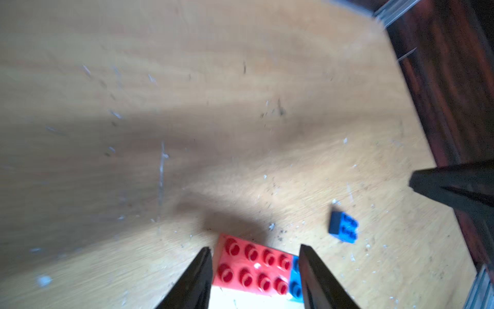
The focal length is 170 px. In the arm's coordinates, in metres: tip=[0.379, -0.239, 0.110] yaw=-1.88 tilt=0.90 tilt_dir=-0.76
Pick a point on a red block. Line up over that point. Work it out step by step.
Red block: pixel (253, 267)
Going straight down, the gripper lands at: (227, 244)
Offset right in the picture ≈ 0.022 m
Offset up in the picture ≈ -0.016 m
Picture right, in the arm's axes = (cos(yaw), sin(yaw)) = (cos(-1.88), sin(-1.88)) = (-0.304, -0.953)
Picture up, in the arm's axes = (-sin(yaw), cos(yaw)) = (0.953, -0.304)
Move = offset right * picture right + offset up * picture up = 0.022 * (-0.304, -0.953) + (-0.016) * (0.953, -0.304) = (-0.022, -0.016) m
New position = tip + move = (0.379, -0.239) + (-0.022, -0.016) = (0.357, -0.255) m
Length of the move = sqrt((-0.022)^2 + (-0.016)^2) = 0.027 m
Lined up to begin with (within 0.02 m)? 0.027 >= 0.02, so no
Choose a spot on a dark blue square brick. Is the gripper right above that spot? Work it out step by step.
Dark blue square brick: pixel (343, 225)
Going straight down, the gripper lands at: (227, 244)
Offset right in the picture ≈ 0.184 m
Offset up in the picture ≈ 0.005 m
Picture right, in the arm's axes = (cos(yaw), sin(yaw)) = (cos(-1.88), sin(-1.88)) = (-0.304, -0.953)
Picture up, in the arm's axes = (-sin(yaw), cos(yaw)) = (0.953, -0.304)
Move = offset right * picture right + offset up * picture up = 0.184 * (-0.304, -0.953) + 0.005 * (0.953, -0.304) = (-0.051, -0.177) m
New position = tip + move = (0.379, -0.239) + (-0.051, -0.177) = (0.328, -0.416) m
Length of the move = sqrt((-0.051)^2 + (-0.177)^2) = 0.184 m
Lined up (within 0.02 m)? 0.184 >= 0.02, so no
